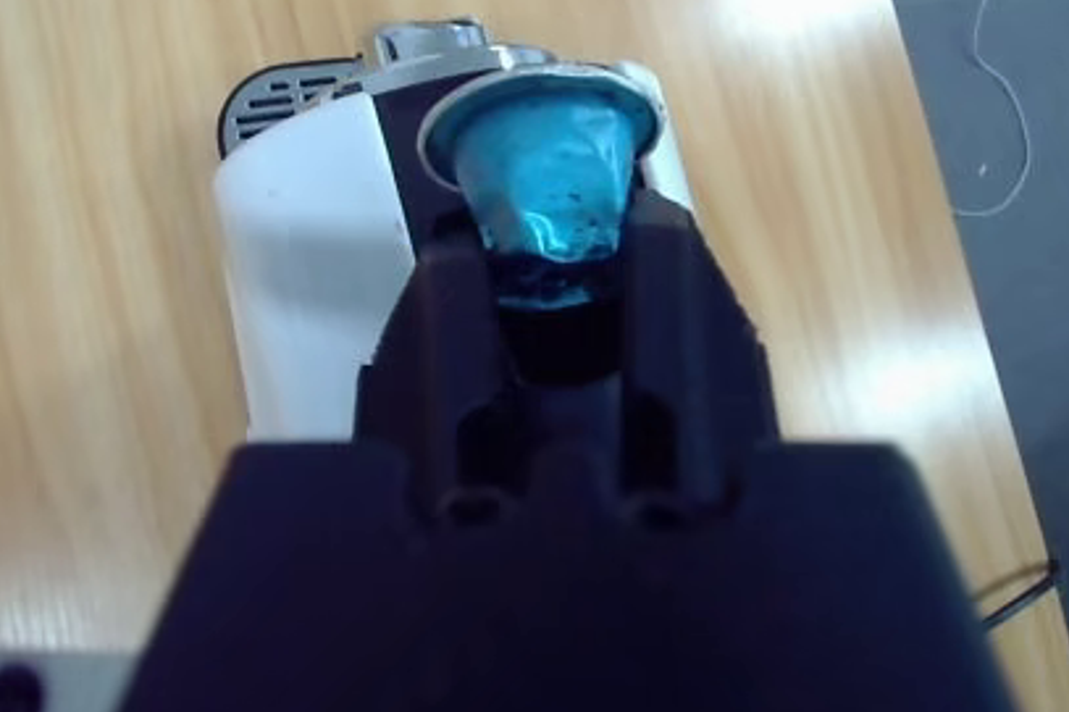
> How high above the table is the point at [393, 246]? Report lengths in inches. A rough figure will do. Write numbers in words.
Eight inches
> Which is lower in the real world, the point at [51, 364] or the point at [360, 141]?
The point at [51, 364]
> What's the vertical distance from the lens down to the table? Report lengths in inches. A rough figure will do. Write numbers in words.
Fourteen inches
